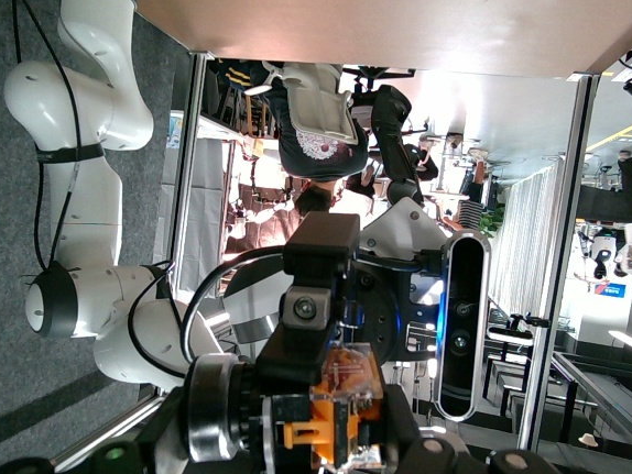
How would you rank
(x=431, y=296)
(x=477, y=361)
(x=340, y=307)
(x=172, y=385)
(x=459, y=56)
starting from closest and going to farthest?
1. (x=340, y=307)
2. (x=477, y=361)
3. (x=431, y=296)
4. (x=172, y=385)
5. (x=459, y=56)

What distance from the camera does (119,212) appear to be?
652 mm

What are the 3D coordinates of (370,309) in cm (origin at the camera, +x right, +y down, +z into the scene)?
(3.4, 4.5, 26.3)

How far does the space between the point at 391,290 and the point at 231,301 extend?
5.69 inches

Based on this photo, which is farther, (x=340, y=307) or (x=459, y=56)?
(x=459, y=56)

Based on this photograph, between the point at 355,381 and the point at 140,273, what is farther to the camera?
the point at 140,273

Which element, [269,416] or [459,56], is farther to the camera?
[459,56]

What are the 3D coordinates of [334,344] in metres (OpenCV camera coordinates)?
(0.007, 0.040, 0.160)

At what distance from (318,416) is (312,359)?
0.058ft

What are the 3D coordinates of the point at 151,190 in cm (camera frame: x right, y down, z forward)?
(-55.1, -15.5, 142.3)

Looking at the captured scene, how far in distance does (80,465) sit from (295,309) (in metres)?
0.08

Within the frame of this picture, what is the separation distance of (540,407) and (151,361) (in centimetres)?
113.1

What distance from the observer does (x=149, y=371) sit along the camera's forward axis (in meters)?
0.51

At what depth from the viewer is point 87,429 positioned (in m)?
1.17

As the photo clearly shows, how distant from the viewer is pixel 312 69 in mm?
2043

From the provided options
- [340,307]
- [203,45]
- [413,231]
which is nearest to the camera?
[340,307]

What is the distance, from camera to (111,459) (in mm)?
106

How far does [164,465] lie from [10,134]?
0.98 m

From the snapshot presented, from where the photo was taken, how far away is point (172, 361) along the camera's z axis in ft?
1.65

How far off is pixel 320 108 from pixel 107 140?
141.7 centimetres

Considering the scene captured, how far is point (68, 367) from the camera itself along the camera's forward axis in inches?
42.17

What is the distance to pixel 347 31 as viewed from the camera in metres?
1.10

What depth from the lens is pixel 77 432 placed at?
1130 mm
